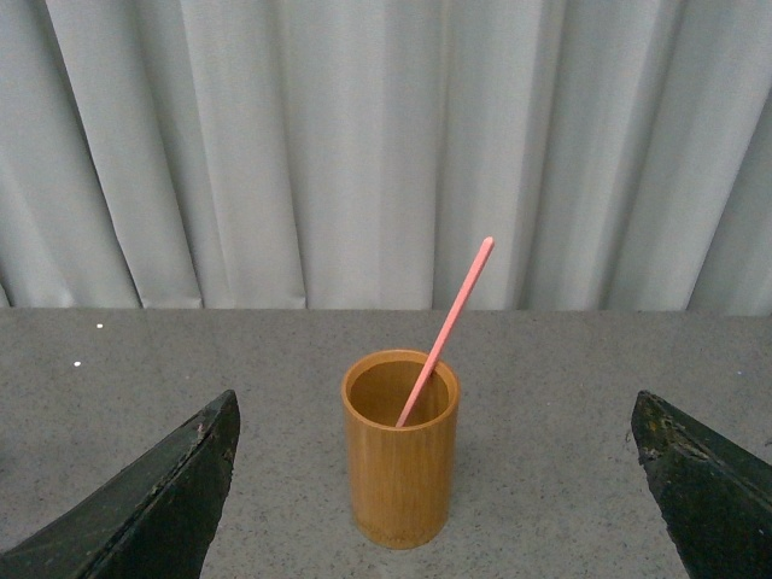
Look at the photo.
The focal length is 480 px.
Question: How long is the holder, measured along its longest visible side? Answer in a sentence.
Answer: Judging from the image, the holder is about 14.7 cm long.

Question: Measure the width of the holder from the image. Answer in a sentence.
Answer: From the image, the width of the holder is estimated at 7.2 cm.

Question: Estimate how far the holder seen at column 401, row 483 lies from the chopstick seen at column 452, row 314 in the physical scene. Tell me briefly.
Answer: Straight-line distance, the chopstick to the holder: 11.8 cm.

